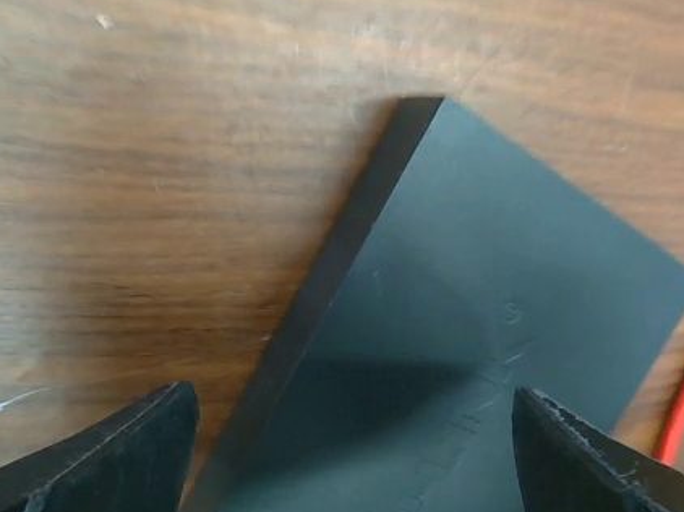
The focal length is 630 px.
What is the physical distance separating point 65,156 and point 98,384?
0.056m

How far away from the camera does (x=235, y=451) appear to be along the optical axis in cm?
15.7

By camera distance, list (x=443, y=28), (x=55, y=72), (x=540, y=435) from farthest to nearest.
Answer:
(x=443, y=28), (x=55, y=72), (x=540, y=435)

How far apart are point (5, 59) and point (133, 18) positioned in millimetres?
28

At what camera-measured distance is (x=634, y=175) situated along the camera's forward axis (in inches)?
7.52

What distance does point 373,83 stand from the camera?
16.3 cm

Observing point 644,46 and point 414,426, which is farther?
point 644,46

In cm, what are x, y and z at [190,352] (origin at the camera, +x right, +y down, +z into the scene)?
(-3.9, 2.5, 16.5)

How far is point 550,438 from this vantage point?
0.362 feet

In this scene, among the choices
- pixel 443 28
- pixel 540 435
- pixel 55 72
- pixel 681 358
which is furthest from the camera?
pixel 681 358

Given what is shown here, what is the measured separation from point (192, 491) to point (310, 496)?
1.44 inches

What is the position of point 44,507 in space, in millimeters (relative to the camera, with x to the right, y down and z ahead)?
(-39, 33, 83)

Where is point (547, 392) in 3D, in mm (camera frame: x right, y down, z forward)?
(57, 38, 169)

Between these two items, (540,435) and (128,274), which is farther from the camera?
(128,274)

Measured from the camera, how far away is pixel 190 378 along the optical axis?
0.548ft

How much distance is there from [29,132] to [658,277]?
163 millimetres

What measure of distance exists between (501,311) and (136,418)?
0.090 metres

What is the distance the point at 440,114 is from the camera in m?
0.142

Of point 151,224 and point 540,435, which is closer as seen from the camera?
point 540,435

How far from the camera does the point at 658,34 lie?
18.2 cm

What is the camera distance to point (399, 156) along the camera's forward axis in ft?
0.489

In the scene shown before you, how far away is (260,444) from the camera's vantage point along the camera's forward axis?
14.8 centimetres
